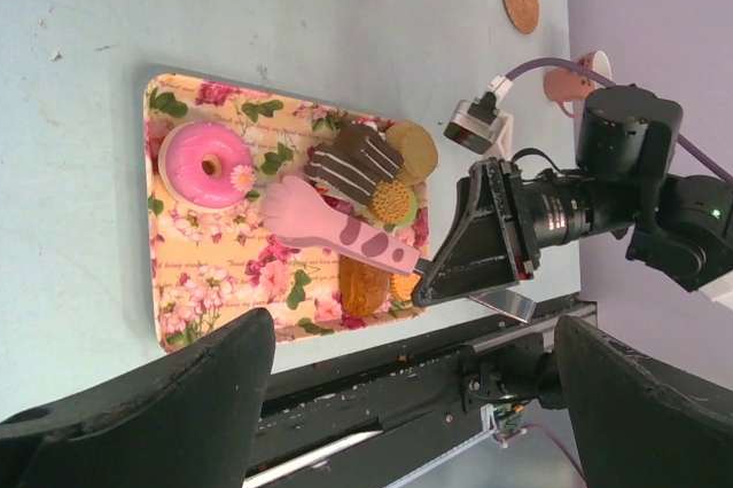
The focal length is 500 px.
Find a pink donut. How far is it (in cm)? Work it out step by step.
Position in the image: (202, 152)
Endpoints: (205, 122), (205, 211)
Size in the image = 211 - 122 = 89 px
True size ≈ 6.5 cm
Distance from the camera = focal length * true size / size in the image = 500 * 6.5 / 89 = 36.5 cm
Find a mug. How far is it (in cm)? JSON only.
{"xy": [567, 86], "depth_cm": 75.8}
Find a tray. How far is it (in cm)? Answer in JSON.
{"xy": [223, 269], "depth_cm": 40.0}
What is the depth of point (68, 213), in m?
0.325
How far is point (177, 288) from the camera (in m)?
0.374
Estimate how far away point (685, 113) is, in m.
0.781
